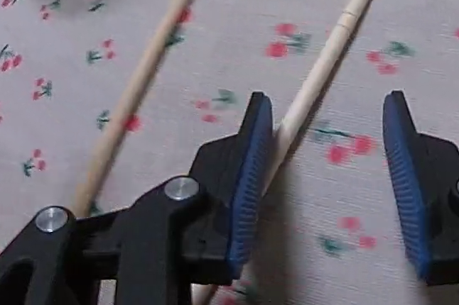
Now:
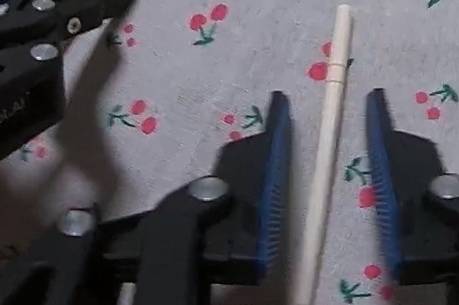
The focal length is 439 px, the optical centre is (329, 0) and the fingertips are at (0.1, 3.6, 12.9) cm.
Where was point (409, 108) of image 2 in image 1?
[365, 69]
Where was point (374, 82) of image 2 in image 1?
[330, 52]
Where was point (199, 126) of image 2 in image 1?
[176, 116]
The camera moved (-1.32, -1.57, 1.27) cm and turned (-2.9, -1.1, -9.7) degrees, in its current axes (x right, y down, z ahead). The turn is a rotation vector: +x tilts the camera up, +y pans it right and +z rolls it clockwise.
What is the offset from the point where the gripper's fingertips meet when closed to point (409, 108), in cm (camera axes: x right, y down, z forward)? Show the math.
Match in image 1: (365, 69)
Lens distortion: small
Corrected for the turn = (365, 69) rotated by (2.9, 1.1, 9.7) degrees = (363, 52)
Parallax in y = 52 - 108 = -56 px
Pixels from centre = 52 - 0 = 52 px
Depth = (focal length * move down - pixels from centre * move ahead) / parallax = (439 * (-1.57) - 52 * 1.27) / (-56) = (-689.23 - 66.04) / (-56) = -755.27 / (-56) = 13.5 cm
Right of the camera: about 2.6 cm
Down from the camera: about 3.4 cm
From the fingertips = (right, down, depth) - fingertips = (2.6, 3.4, 13.5) - (0.1, 3.6, 12.9) = (2.5, -0.2, 0.6) cm
Between the fingers? maybe
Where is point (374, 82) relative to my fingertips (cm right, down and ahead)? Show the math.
Match in image 1: (330, 52)
Lens distortion: small
Corrected for the turn = (330, 52) rotated by (2.9, 1.1, 9.7) degrees = (332, 30)
Parallax in y = 30 - 82 = -52 px
Pixels from centre = 30 - 0 = 30 px
Depth = (focal length * move down - pixels from centre * move ahead) / parallax = (439 * (-1.57) - 30 * 1.27) / (-52) = (-689.23 - 38.1) / (-52) = -727.33 / (-52) = 14.0 cm
Right of the camera = (x - centre x) * depth / focal length = (374 - 329) * 14.0 / 439 = 1.4 cm
Down from the camera = (y - centre y) * depth / focal length = (82 - 0) * 14.0 / 439 = 2.6 cm
From the fingertips = (right, down, depth) - fingertips = (1.4, 2.6, 14.0) - (0.1, 3.6, 12.9) = (1.3, -1.0, 1.1) cm
Between the fingers? maybe
